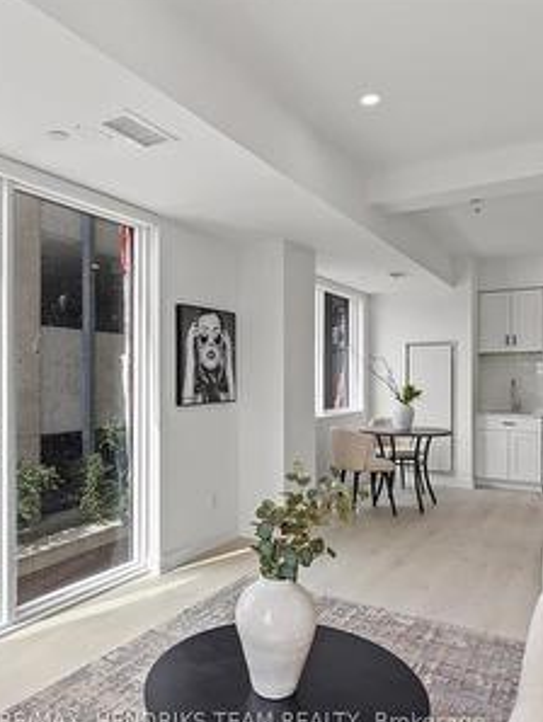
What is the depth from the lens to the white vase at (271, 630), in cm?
171.1
